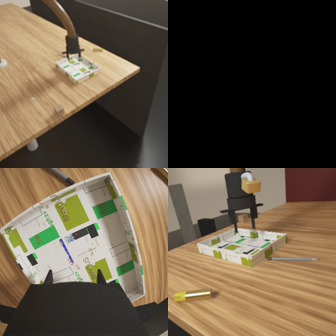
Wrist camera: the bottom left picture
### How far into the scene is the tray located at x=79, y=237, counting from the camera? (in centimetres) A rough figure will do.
about 16 cm

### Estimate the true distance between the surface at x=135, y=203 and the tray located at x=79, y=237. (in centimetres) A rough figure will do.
about 11 cm

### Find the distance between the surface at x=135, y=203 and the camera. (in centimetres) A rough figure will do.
about 15 cm

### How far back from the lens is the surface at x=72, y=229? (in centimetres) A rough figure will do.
about 16 cm

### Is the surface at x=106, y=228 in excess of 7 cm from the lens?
yes

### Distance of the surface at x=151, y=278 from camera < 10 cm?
no

